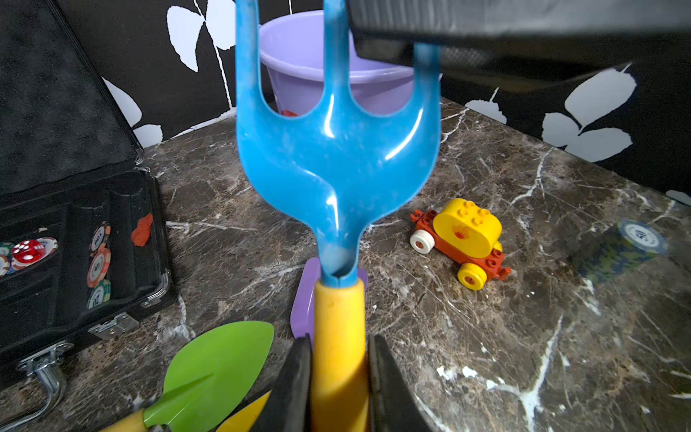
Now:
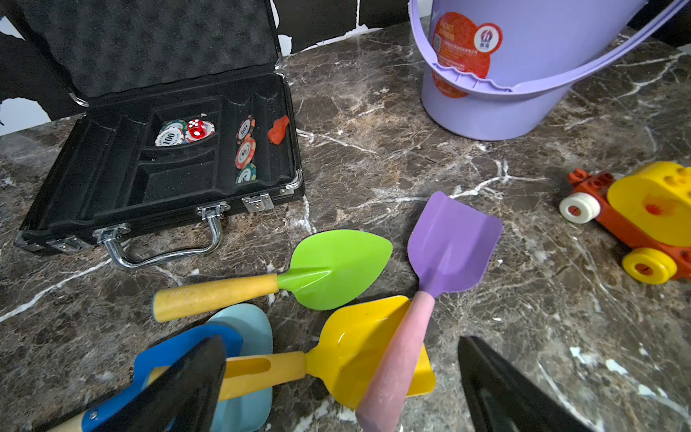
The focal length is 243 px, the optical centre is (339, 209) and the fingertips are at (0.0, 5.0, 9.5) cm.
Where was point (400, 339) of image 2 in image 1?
out of view
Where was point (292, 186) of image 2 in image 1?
[156, 295]
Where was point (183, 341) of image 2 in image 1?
out of view
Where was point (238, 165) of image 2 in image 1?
[90, 284]
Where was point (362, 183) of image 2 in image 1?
[244, 265]
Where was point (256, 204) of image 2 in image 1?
[110, 330]
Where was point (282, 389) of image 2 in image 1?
out of view
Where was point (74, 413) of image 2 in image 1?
out of view
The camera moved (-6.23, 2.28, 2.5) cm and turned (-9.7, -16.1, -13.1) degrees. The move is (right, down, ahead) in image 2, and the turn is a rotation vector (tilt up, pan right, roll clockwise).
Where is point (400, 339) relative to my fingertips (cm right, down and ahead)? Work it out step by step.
In image 1: out of view, so can't triangulate
Depth by eye ≈ 18.5 cm
Right of the camera ≈ 4.7 cm
Down from the camera ≈ 9.3 cm
Offset = (right, down, depth) - fingertips = (4.7, 9.3, 18.5) - (0.0, 5.0, 9.5) = (4.7, 4.3, 9.0) cm
Between the fingers? no
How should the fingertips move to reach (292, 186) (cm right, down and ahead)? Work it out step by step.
In image 1: (156, 295)
Lens distortion: small
Corrected for the turn = (156, 295) rotated by (9.7, 16.1, 13.1) degrees = (242, 213)
Disparity in x = 242 - 292 = -50 px
Pixels from centre = 242 - 339 = -97 px
Depth = (focal length * move right - pixels from centre * move ahead) / disparity = (243 * (-6.23) - (-97) * 2.5) / (-50) = (-1513.89 - (-242.5)) / (-50) = -1271.39 / (-50) = 25.4 cm
Right of the camera = (x - centre x) * depth / focal length = (292 - 339) * 25.4 / 243 = -4.9 cm
Down from the camera = (y - centre y) * depth / focal length = (186 - 209) * 25.4 / 243 = -2.4 cm
Offset = (right, down, depth) - fingertips = (-4.9, -2.4, 25.4) - (0.0, 5.0, 9.5) = (-4.9, -7.4, 15.9) cm
Between the fingers? no
